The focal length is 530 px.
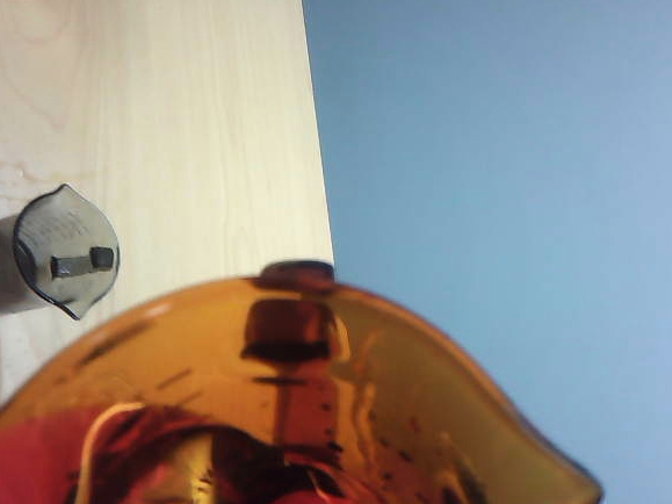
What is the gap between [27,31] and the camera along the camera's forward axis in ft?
1.11

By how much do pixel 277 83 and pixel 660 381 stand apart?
0.52 m

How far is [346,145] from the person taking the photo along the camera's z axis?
692mm

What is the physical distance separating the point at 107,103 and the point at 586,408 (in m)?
0.52

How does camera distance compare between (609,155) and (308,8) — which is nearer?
(609,155)

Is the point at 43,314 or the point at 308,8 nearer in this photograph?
the point at 43,314

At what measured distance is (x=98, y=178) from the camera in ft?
1.20

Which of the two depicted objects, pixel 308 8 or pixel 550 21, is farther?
pixel 308 8

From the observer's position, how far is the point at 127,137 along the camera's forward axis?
0.40 m

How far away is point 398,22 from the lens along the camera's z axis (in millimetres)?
674

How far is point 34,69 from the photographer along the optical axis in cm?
33.8

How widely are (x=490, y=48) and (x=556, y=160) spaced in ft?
0.52

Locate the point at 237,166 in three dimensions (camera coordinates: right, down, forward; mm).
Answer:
(-97, -84, 522)

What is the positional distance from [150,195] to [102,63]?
10.0 cm

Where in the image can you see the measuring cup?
(318, 382)

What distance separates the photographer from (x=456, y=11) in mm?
639

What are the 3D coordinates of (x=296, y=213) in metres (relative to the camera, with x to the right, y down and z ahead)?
(-0.046, -0.045, 0.614)

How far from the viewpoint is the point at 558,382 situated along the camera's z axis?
21.57 inches
